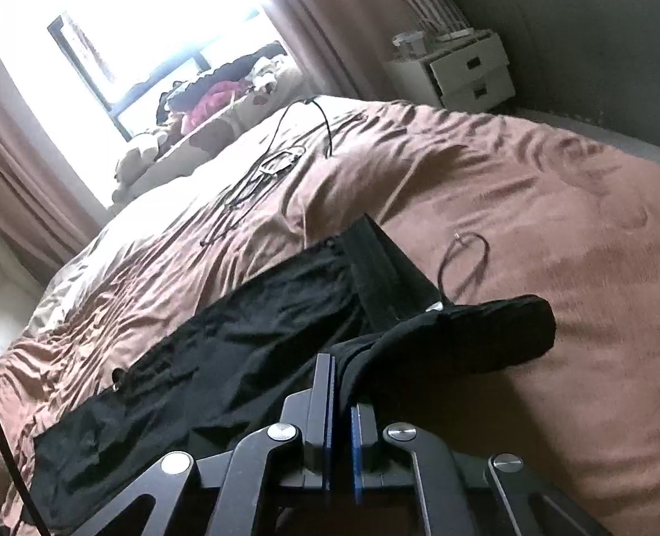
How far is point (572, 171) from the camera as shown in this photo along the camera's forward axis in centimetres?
31.6

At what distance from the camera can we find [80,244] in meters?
1.447

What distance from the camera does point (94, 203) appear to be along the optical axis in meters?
1.494

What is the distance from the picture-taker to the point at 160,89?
2066 mm

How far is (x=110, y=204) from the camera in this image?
5.091 feet

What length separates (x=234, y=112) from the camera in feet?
5.343

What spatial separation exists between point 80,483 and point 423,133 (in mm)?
753

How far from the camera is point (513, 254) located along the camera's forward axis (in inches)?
11.03

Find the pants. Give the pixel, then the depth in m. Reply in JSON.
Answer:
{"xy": [242, 340], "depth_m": 0.377}

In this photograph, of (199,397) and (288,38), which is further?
(288,38)

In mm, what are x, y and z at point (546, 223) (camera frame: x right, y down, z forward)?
(199, -43, 285)

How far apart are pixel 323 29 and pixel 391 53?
1.224ft

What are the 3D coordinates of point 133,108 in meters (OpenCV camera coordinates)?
(-1.384, -1.131, 2.058)

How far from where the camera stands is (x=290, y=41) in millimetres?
1488

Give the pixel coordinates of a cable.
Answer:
[284,164]

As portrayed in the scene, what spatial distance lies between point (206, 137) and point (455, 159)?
154.7cm

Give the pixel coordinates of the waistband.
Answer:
[484, 331]

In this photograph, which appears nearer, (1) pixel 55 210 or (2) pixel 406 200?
(2) pixel 406 200

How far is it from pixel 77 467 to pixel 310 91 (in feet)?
5.788

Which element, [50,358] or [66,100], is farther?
[66,100]
